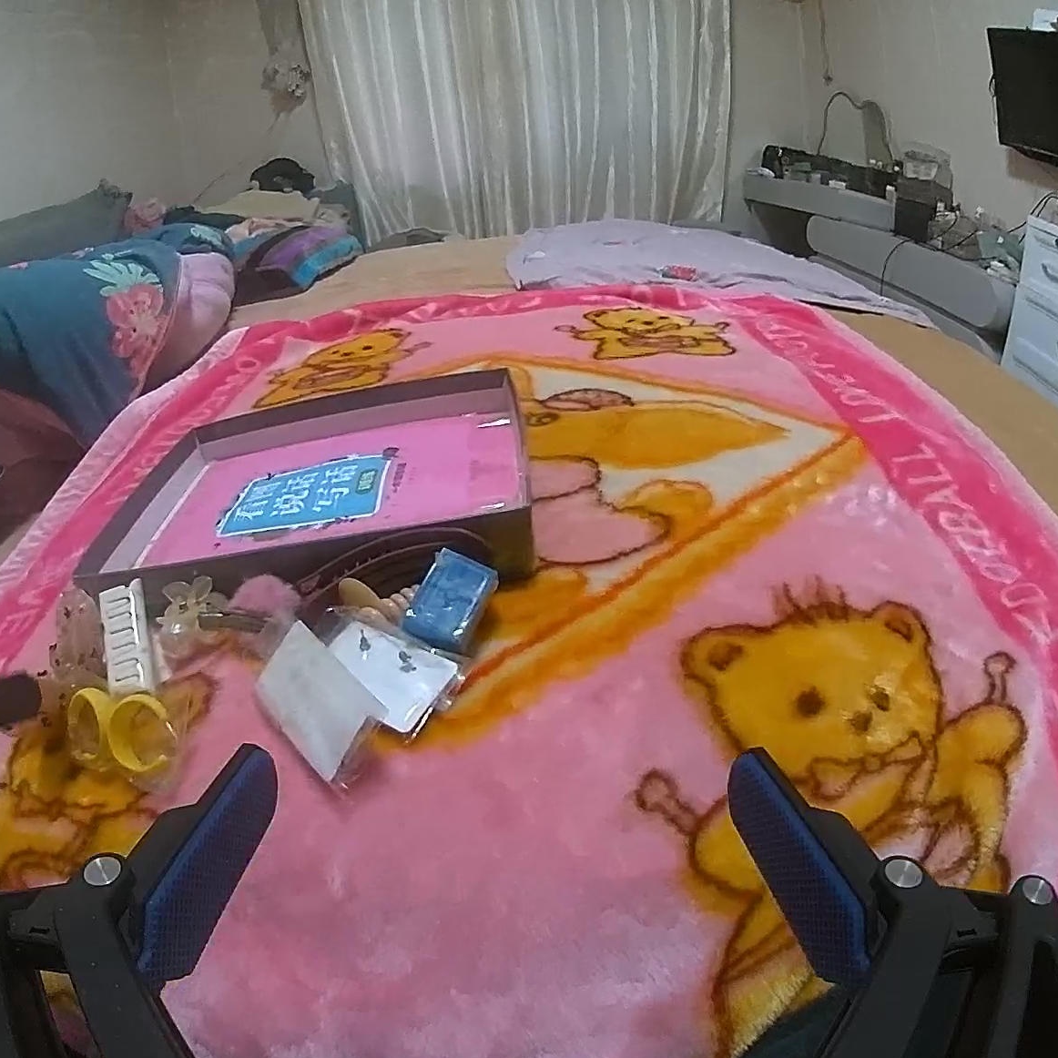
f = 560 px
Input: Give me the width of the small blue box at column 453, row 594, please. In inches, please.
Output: 1.2 in
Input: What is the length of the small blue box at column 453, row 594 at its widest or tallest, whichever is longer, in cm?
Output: 4.4 cm
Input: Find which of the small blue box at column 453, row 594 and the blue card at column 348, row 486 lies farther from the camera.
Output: The blue card
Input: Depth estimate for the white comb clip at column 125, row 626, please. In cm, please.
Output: 25.1 cm
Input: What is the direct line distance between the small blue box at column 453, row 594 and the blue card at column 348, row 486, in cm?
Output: 17.4 cm
